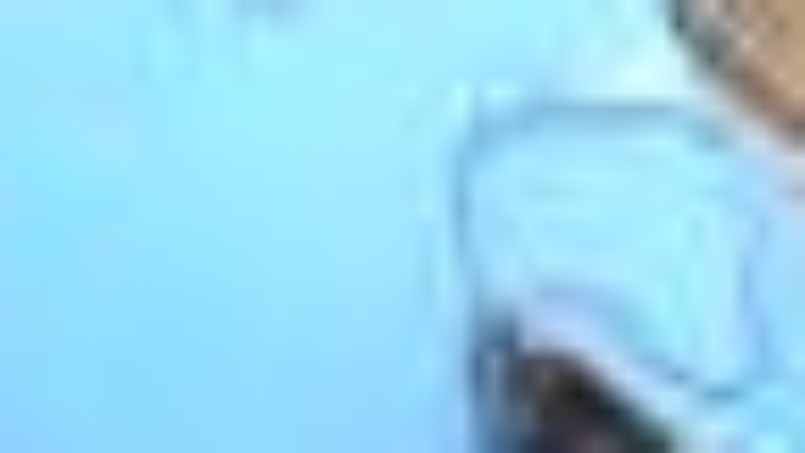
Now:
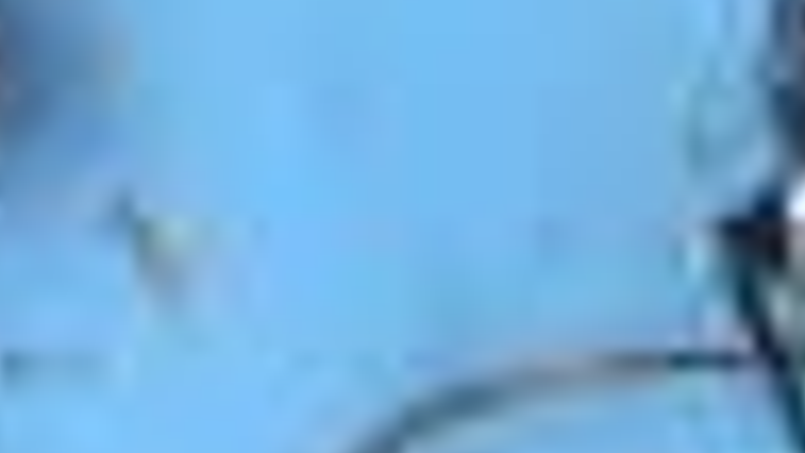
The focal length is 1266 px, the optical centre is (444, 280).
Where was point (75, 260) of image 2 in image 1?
out of view
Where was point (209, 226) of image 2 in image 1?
out of view
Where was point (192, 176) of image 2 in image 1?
out of view
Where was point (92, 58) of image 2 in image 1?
out of view
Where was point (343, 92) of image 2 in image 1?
out of view
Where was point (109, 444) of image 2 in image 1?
out of view
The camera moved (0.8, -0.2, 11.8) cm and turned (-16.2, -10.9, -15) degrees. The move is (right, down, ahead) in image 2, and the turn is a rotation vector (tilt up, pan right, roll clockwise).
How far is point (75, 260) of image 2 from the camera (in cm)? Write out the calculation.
Match in image 1: out of view, so can't triangulate
Depth ≈ 38.9 cm
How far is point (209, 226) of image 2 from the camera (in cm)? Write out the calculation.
Match in image 1: out of view, so can't triangulate
Depth ≈ 40.7 cm
